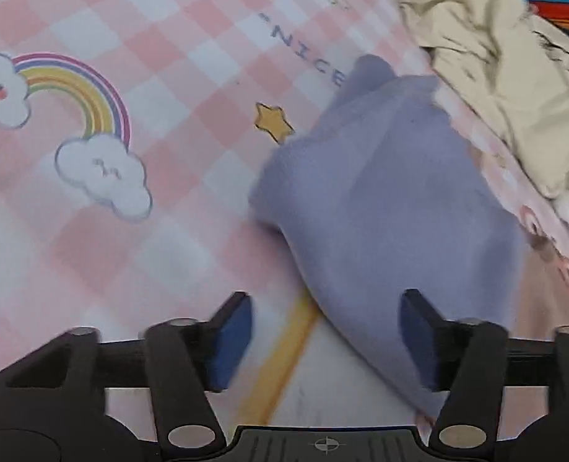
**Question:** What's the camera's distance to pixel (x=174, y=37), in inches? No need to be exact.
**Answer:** 9

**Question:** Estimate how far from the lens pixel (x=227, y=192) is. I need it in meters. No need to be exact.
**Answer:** 0.21

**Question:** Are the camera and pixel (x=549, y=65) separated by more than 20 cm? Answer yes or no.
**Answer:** yes

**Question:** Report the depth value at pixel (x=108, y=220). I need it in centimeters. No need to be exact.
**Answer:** 17

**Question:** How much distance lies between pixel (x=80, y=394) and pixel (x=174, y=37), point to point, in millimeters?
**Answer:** 208

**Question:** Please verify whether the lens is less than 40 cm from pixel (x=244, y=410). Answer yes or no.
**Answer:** yes

